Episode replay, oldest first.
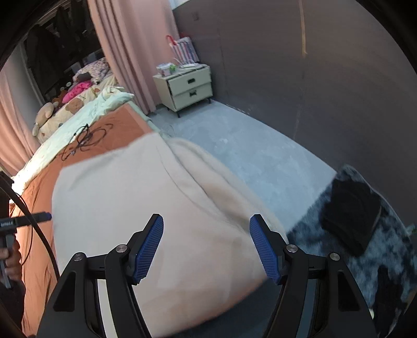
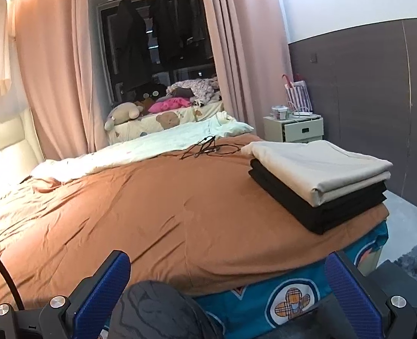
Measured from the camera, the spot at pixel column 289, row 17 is 1861 millimeters away.
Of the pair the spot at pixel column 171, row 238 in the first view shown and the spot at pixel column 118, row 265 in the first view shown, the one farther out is the spot at pixel column 171, row 238 in the first view shown.
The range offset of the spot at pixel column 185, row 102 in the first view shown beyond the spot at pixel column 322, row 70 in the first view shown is 887 millimeters.
